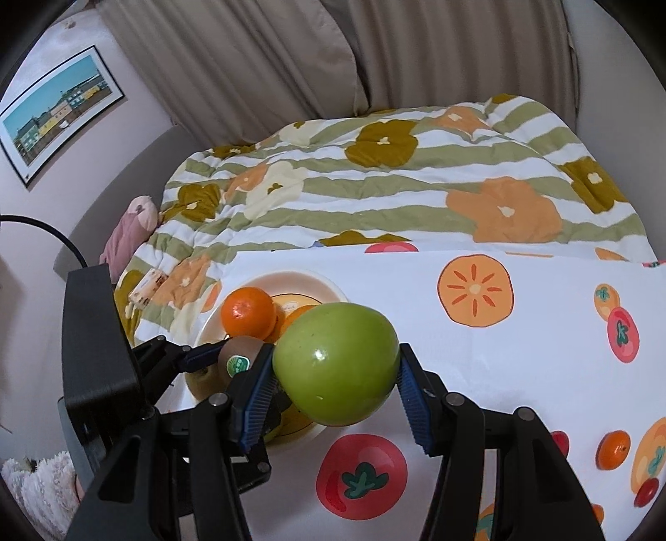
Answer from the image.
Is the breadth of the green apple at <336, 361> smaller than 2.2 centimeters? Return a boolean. false
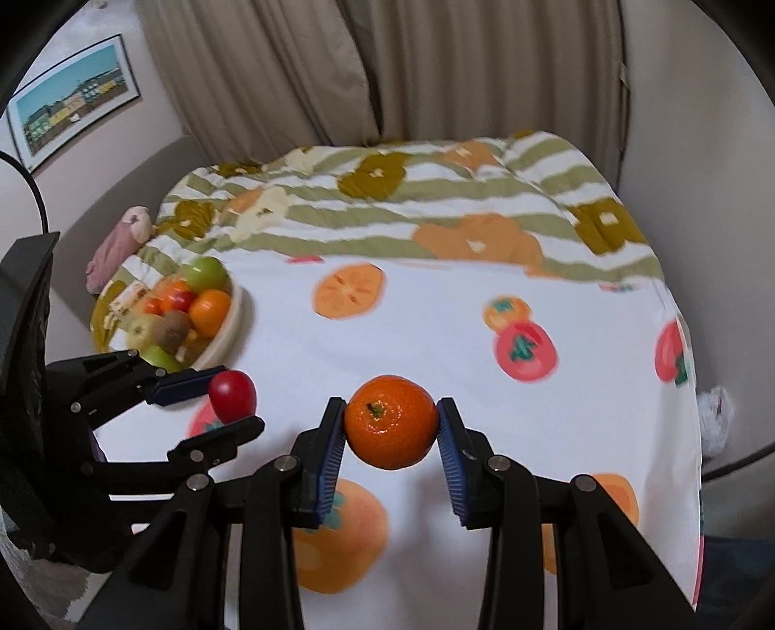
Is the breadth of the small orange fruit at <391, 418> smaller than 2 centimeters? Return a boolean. false
